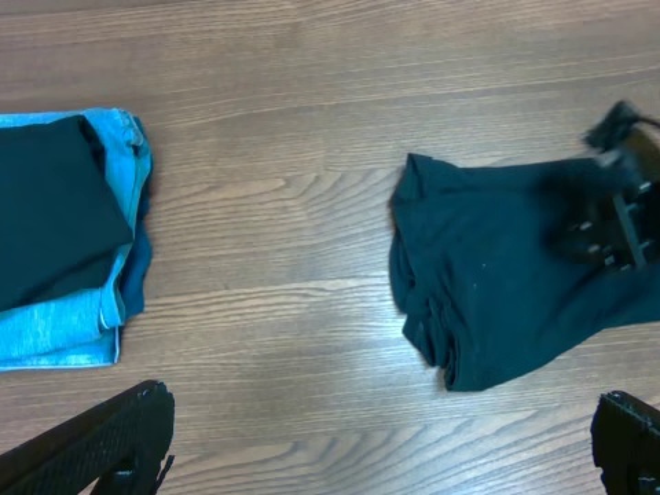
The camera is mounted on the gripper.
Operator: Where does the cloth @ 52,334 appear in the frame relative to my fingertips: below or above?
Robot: above
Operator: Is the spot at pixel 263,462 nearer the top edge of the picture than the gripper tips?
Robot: no
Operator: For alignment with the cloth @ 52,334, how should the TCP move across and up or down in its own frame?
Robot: 30.5 cm to the left, then 17.7 cm down
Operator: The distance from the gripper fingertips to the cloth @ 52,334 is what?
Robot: 43.6 cm
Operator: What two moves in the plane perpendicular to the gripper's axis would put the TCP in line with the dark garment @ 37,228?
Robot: 29.9 cm to the left, then 8.0 cm down
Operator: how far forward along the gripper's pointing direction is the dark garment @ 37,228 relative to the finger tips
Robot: 27.6 cm
